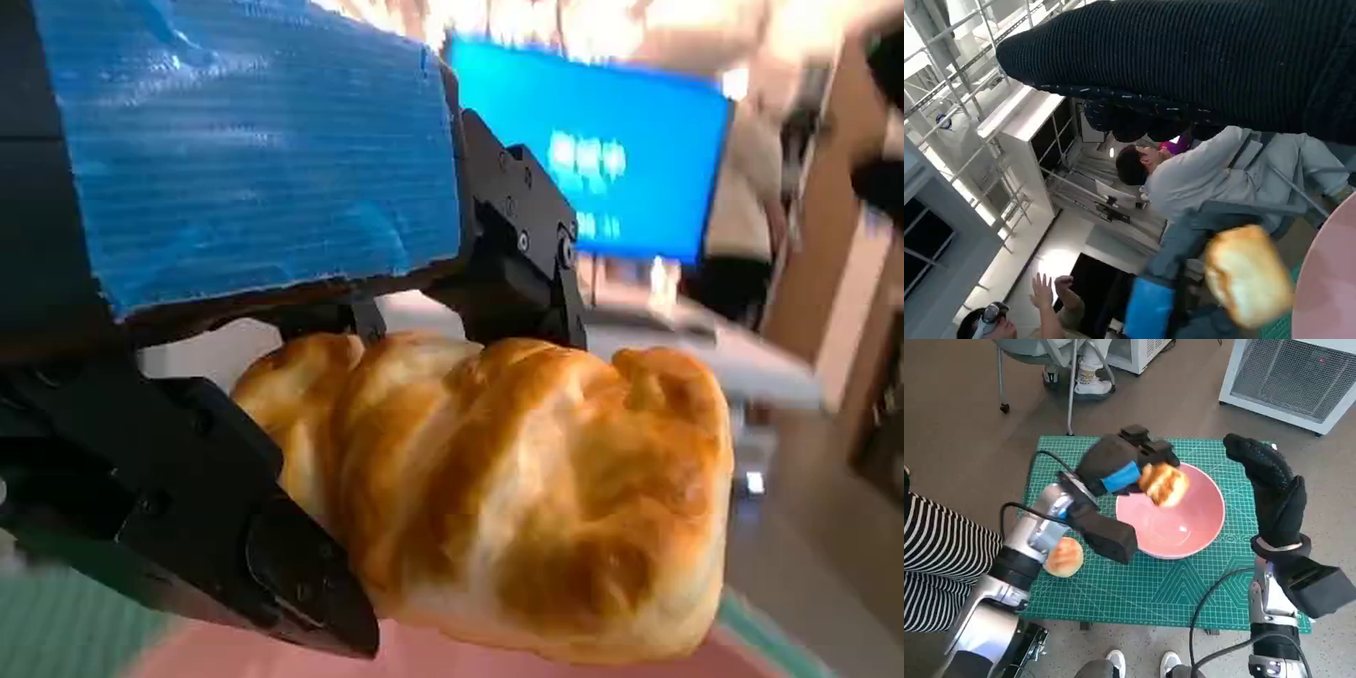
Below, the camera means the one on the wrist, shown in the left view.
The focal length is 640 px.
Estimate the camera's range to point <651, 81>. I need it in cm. 120.2 centimeters
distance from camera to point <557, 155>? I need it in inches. 46.5 inches
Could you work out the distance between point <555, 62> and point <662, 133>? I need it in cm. 25.6 centimeters
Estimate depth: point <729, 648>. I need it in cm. 21.2 centimeters
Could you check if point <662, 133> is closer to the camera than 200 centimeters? yep
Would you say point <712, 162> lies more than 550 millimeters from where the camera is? yep
